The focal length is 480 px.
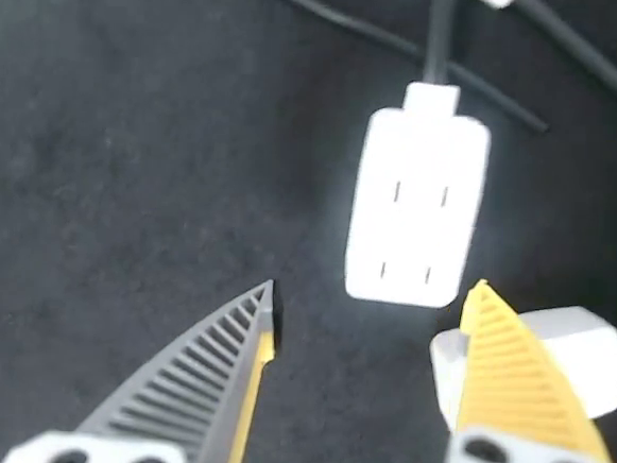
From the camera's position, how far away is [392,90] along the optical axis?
13.2 cm

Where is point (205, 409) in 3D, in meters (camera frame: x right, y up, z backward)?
(-0.018, -0.031, -0.085)

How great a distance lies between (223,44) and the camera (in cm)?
12.9

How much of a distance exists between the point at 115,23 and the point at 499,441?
0.130m

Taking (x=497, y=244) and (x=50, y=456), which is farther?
(x=497, y=244)

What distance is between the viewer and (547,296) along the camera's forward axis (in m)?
0.151

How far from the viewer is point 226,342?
0.338 feet

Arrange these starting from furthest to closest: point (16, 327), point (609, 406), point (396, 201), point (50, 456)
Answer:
point (16, 327) → point (609, 406) → point (396, 201) → point (50, 456)

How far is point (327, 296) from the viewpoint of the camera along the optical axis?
0.502ft

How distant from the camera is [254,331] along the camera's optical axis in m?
0.106

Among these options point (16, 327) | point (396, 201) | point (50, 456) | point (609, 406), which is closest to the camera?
point (50, 456)

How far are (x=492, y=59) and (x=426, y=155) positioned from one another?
0.039 meters

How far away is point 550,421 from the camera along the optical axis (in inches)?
3.07

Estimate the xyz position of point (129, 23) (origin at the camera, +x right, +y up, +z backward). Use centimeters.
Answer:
(-4.8, 5.6, -12.8)

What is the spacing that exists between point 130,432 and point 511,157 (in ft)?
0.382

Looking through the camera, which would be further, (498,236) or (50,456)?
(498,236)

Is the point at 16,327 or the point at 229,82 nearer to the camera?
the point at 229,82

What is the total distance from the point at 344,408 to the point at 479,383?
91 millimetres

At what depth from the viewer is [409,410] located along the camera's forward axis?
0.166 meters

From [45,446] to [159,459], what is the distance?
1.7cm

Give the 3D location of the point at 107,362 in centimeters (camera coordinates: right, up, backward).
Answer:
(-6.8, -4.4, -16.4)

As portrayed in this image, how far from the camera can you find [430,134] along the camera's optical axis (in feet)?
0.362

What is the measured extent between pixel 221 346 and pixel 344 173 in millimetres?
63
